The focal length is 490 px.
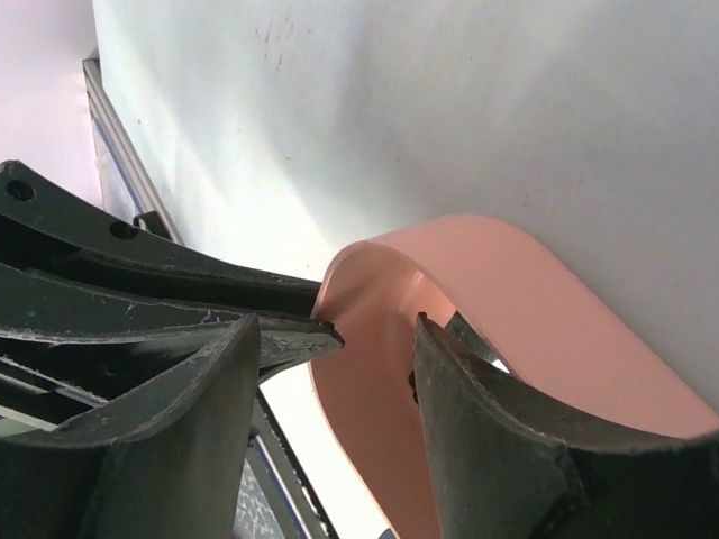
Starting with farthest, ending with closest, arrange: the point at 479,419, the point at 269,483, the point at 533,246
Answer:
1. the point at 269,483
2. the point at 533,246
3. the point at 479,419

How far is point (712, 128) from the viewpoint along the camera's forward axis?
9.6 centimetres

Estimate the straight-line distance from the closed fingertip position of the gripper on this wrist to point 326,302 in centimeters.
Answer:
1.3

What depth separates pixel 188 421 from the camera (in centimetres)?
7.8

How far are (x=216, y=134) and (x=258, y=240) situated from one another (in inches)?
2.82

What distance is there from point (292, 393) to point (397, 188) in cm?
20.5

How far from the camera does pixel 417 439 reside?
0.19 meters

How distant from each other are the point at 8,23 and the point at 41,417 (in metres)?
0.49

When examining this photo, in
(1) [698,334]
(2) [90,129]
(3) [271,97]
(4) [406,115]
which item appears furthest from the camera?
(2) [90,129]

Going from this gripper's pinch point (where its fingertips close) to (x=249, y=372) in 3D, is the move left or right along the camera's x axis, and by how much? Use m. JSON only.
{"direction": "left", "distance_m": 0.023}

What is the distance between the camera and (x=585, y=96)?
11.3cm

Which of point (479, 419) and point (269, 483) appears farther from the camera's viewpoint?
point (269, 483)

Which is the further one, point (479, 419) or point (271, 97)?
point (271, 97)

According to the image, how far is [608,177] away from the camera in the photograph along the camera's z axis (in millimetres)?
115

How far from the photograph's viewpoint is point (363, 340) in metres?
0.18

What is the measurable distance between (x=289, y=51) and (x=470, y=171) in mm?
106

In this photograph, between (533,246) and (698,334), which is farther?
(533,246)

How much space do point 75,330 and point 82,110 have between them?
0.56m

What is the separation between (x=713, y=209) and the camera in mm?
100

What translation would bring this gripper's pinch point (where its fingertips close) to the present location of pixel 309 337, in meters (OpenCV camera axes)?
(-0.009, 0.006, 0.012)

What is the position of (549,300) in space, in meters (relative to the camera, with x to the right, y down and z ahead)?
(0.047, 0.008, 0.121)

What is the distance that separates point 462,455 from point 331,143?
5.56 inches

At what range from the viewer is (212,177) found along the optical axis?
1.065 feet

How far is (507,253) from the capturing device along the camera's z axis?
0.13 meters

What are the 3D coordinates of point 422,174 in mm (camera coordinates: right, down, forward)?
(21, -32, 164)

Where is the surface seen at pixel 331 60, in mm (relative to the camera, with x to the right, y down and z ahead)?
(-11, -79, 183)

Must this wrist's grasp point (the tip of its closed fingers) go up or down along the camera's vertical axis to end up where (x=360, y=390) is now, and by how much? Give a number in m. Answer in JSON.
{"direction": "down", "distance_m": 0.030}
